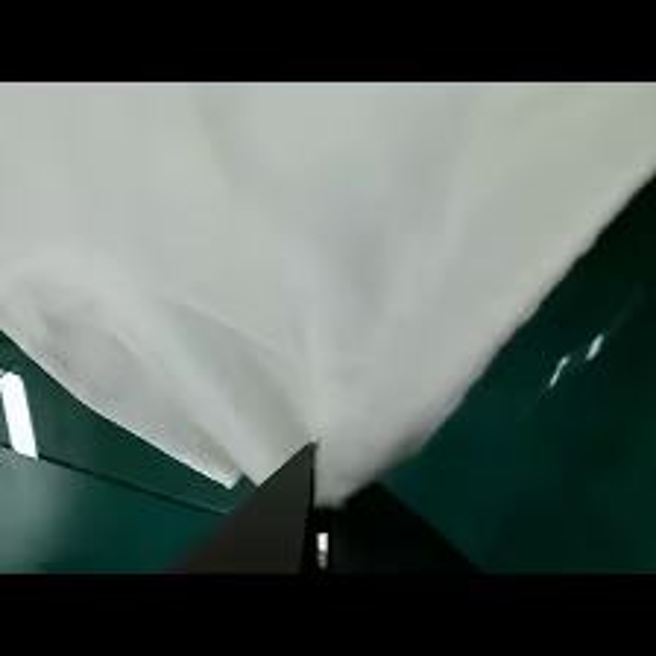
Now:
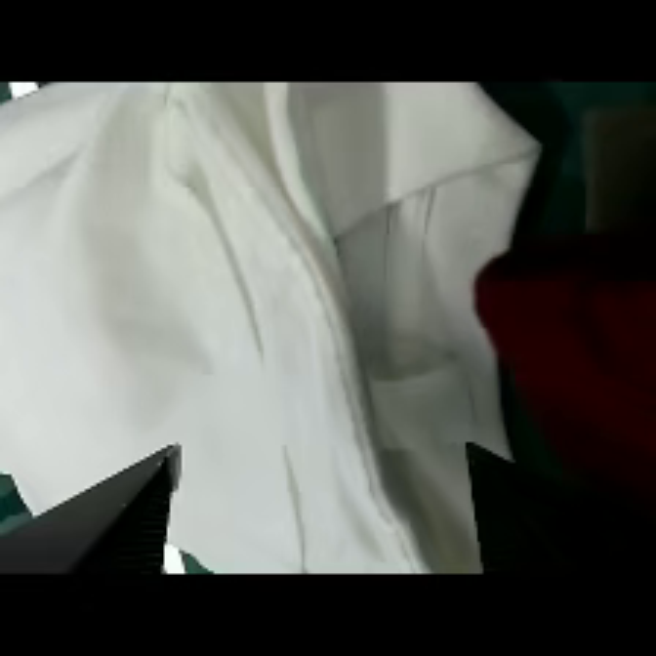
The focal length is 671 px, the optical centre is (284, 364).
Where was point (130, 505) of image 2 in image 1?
on the gripper
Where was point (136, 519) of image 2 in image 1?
on the gripper
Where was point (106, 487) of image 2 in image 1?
on the gripper
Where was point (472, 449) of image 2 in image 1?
on the gripper
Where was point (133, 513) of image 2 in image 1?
on the gripper
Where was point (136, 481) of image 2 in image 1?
on the gripper
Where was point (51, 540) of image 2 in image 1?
on the gripper
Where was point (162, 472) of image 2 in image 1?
on the gripper
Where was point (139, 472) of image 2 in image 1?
on the gripper
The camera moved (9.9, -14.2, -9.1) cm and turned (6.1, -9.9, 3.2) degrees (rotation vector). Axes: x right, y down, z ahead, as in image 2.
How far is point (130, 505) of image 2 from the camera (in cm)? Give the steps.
Match in image 1: it moves with the camera, so can't triangulate
Estimated depth ≈ 13.5 cm
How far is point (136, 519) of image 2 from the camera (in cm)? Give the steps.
Match in image 1: it moves with the camera, so can't triangulate
Estimated depth ≈ 13.9 cm
